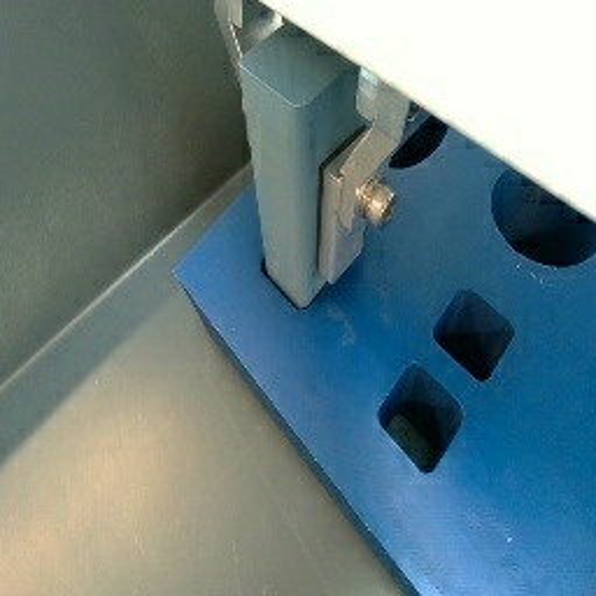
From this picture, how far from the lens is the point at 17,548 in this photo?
0.584 feet

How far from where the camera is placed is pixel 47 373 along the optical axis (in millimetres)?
213

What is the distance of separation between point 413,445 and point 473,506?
4.6 cm

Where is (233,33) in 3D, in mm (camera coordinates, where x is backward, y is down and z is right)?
(-115, -63, -18)

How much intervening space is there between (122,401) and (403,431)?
0.490ft

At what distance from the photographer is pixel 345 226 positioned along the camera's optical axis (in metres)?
0.116

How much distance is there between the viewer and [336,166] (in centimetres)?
10.9

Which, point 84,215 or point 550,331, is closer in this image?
point 550,331

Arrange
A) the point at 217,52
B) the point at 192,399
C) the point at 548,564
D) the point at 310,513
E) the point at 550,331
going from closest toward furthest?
the point at 548,564 < the point at 550,331 < the point at 310,513 < the point at 192,399 < the point at 217,52

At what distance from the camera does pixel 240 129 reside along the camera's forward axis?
0.246 m

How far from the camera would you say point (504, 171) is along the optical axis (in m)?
0.164

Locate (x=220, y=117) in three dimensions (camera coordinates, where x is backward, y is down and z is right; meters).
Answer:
(-0.235, -0.088, -0.046)

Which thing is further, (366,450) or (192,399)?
(192,399)

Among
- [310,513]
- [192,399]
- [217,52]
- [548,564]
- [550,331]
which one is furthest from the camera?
[217,52]

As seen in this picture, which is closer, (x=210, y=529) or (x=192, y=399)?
(x=210, y=529)

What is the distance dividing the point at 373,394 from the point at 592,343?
0.081m

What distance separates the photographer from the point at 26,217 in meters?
0.193

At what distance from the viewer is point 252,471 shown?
176 millimetres

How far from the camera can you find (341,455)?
5.11 inches

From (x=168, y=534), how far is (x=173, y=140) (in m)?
0.166

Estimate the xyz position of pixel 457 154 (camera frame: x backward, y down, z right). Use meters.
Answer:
(-0.171, -0.051, 0.079)

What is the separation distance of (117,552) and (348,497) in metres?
0.119

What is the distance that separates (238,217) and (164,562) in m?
0.126
